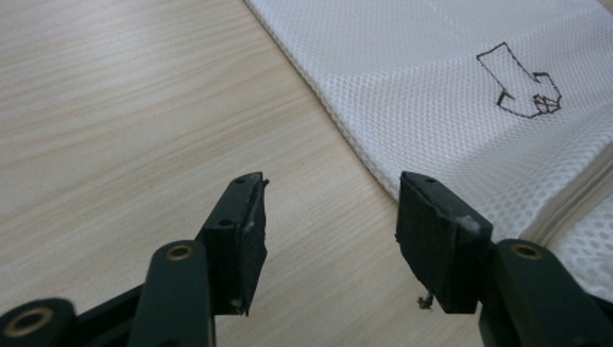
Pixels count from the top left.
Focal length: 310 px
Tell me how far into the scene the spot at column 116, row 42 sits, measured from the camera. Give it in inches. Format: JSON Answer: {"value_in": 7.5}
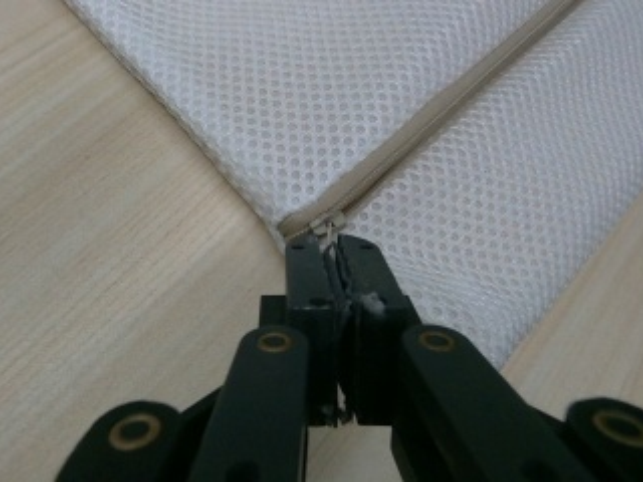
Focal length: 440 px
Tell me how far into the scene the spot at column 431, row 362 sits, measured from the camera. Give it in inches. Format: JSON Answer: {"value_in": 2.6}
